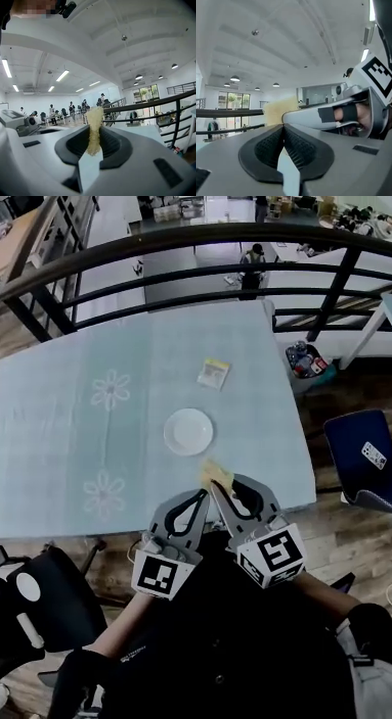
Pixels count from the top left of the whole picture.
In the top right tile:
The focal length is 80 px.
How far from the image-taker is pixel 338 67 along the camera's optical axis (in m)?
4.751

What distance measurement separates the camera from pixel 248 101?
221.51 inches

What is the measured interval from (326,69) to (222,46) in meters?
6.274

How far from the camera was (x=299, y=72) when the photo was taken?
19.152 ft

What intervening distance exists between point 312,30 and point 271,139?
3.415 meters

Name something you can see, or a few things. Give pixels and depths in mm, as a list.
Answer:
- sponge (279, 111): 137 mm

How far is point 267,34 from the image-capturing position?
2317mm

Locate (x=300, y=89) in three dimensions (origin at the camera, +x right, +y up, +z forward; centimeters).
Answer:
(47.0, 66.1, 605.4)

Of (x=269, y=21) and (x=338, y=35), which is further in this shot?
(x=338, y=35)

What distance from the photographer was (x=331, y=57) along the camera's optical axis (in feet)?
12.661

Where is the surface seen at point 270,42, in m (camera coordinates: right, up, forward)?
(-0.984, 2.429, 2.851)

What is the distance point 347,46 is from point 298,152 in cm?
454.0

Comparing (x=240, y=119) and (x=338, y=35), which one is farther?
(x=240, y=119)

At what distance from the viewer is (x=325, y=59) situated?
4310mm

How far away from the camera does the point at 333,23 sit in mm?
1818

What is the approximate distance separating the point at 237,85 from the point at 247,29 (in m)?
4.797

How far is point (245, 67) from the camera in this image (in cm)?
444.8

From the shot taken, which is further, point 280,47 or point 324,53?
point 324,53
